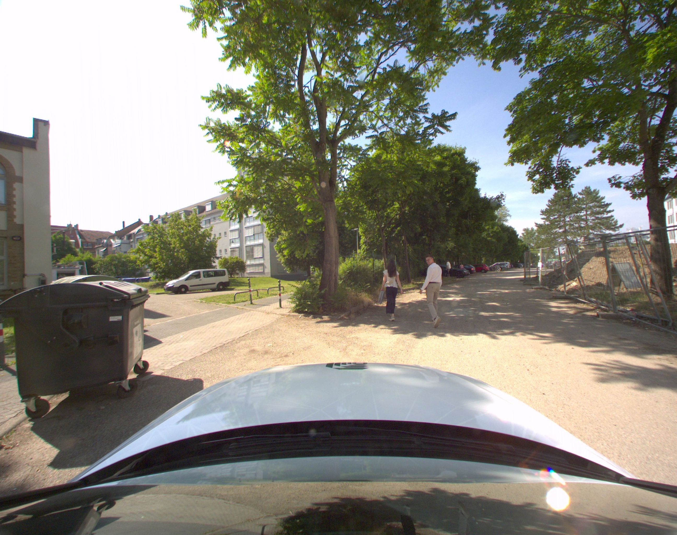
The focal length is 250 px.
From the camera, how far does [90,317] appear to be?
289cm

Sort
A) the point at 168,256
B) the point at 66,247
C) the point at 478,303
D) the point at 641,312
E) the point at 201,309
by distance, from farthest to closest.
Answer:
the point at 168,256
the point at 66,247
the point at 201,309
the point at 478,303
the point at 641,312

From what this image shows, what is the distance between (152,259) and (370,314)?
2826 centimetres

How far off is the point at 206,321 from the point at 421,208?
13.5m

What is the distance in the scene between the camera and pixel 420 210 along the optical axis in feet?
54.0

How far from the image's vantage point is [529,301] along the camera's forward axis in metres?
9.08

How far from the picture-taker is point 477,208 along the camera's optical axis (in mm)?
18938

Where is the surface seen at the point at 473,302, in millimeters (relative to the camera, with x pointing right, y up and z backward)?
(4819, -1339, -9353)

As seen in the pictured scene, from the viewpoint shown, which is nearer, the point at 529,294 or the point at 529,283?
the point at 529,294

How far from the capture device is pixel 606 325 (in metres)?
5.57

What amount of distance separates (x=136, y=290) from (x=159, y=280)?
3449 centimetres

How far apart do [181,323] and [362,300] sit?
5716 mm

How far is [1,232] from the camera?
11041mm

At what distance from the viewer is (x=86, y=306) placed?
2.85 m

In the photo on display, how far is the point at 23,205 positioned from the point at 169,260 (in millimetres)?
17699

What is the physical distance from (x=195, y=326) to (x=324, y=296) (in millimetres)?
3729

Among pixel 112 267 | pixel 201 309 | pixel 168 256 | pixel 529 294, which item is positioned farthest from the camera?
pixel 112 267

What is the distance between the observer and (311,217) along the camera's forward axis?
9449 mm

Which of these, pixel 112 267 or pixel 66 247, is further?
pixel 112 267

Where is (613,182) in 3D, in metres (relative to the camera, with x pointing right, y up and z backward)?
(10.77, 3.29, -10.09)

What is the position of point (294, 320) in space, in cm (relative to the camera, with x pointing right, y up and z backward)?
(-141, -156, -738)

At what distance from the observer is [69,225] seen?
13.0 metres

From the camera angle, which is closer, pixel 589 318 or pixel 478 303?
pixel 589 318
